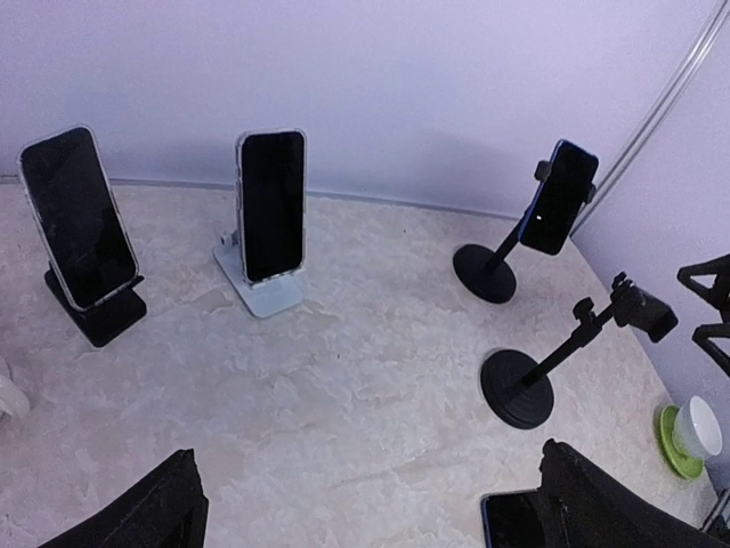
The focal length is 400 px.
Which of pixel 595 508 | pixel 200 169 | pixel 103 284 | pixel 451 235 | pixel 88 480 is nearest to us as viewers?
pixel 595 508

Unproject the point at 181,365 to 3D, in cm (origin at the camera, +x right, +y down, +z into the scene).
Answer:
(-17.4, 8.6, 34.7)

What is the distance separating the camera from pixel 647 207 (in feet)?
2.430

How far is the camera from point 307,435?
1.150 feet

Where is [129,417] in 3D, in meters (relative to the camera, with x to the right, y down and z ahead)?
(-0.206, 0.124, 0.294)

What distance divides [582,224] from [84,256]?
1.002 m

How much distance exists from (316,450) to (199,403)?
115mm

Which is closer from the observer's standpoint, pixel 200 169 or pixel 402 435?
pixel 402 435

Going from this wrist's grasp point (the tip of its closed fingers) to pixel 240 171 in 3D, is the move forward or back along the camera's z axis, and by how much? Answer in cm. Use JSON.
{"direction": "forward", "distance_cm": 24.4}

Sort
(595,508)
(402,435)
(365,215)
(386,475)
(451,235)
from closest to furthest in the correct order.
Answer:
(595,508), (386,475), (402,435), (365,215), (451,235)

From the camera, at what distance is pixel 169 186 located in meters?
0.505

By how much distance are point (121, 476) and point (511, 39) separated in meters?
0.704

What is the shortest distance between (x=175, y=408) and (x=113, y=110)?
14.73 inches

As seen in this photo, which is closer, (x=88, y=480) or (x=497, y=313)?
(x=88, y=480)

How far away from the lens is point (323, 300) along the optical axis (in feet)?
1.532

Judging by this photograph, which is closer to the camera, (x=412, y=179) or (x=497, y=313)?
(x=497, y=313)

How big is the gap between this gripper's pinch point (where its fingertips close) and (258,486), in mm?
260

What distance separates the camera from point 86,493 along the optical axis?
0.769ft

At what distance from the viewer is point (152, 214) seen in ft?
1.492

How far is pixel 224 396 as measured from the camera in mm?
345

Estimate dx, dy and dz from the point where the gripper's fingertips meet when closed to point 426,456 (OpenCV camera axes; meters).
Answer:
(0.059, 0.133, 0.283)

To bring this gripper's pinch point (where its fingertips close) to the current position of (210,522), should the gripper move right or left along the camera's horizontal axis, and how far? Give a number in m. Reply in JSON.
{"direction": "left", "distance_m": 0.126}

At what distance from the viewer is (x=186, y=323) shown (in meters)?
0.379

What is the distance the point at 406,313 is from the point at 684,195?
67.6 centimetres

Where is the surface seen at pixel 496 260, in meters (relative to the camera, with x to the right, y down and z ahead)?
(0.198, -0.021, 0.592)

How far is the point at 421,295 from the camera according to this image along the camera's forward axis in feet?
1.757

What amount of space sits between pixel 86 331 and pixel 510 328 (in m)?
0.537
